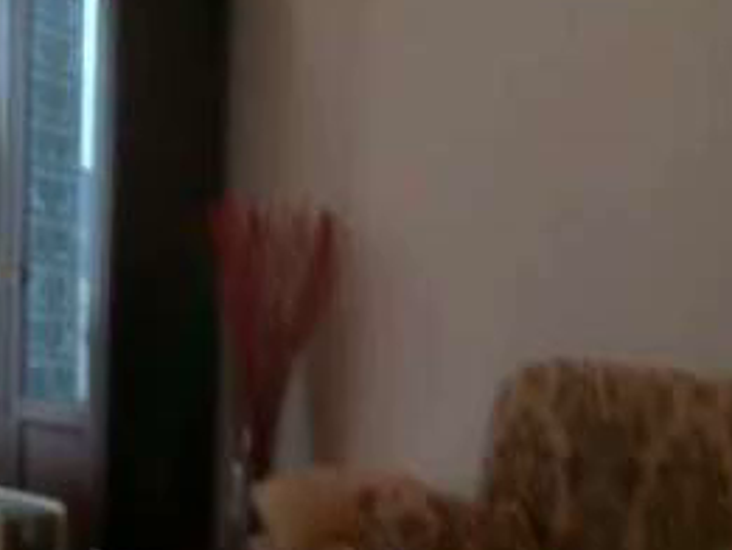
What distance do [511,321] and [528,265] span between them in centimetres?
11.6

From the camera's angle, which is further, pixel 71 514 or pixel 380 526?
pixel 71 514

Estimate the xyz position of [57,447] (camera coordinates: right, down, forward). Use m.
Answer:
(-0.918, 0.395, 2.820)

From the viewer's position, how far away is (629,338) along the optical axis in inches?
83.72

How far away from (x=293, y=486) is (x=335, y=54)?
106.6cm

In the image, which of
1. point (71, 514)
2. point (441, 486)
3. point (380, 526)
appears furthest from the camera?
point (71, 514)

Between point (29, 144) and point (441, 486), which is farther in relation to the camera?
point (29, 144)

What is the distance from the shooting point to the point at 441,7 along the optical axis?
255.7 cm

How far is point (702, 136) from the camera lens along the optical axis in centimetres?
207.0

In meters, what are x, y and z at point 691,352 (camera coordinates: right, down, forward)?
(0.746, 0.130, 2.028)

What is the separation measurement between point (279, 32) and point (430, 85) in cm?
60.5

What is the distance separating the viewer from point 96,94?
2.722 meters

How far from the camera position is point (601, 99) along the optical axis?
2.235 meters

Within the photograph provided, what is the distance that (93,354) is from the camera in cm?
269.8

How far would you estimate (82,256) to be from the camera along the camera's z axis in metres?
2.869

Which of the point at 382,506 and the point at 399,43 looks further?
the point at 399,43

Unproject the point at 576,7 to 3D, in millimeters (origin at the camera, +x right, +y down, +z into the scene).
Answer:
(528, -494, 2301)

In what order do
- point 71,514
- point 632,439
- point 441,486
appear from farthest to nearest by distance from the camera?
point 71,514 → point 441,486 → point 632,439

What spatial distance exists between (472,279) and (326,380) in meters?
0.531

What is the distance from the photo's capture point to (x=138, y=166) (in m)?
2.784

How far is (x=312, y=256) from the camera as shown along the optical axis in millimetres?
2692

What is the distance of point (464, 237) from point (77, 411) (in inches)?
47.92

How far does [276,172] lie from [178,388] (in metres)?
0.583
